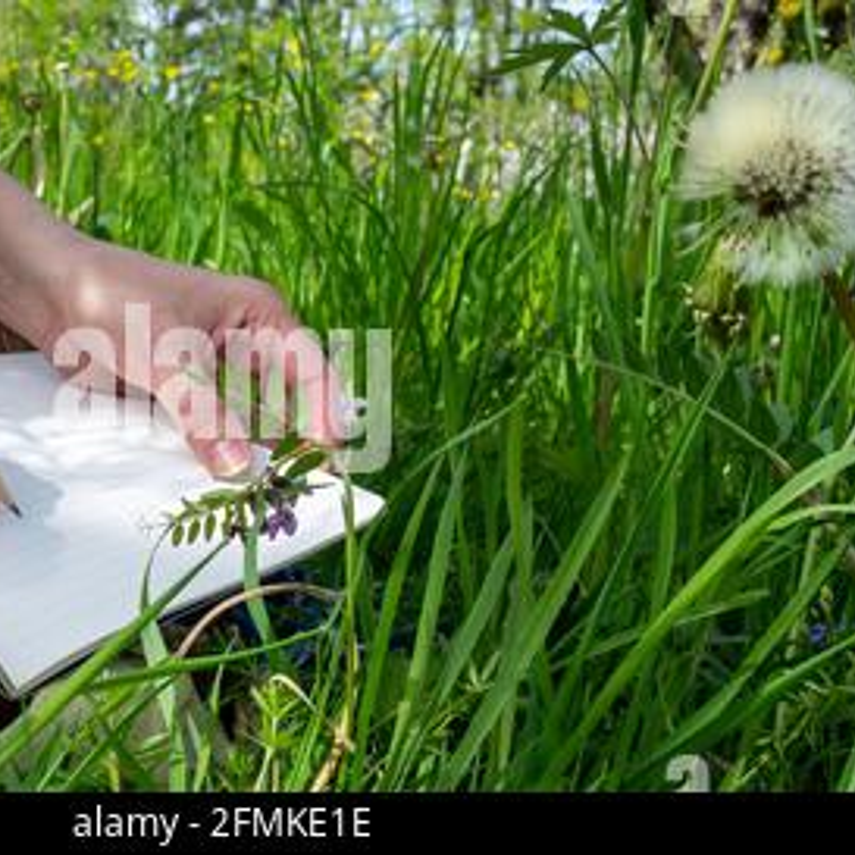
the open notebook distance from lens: 1.14 m
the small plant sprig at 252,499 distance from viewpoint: 1.08 m
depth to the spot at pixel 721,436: 1.31 m
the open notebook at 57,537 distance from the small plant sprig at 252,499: 0.09 m
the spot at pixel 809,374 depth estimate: 1.36 m
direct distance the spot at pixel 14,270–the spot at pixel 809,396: 0.34 m
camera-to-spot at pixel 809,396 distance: 1.37 m
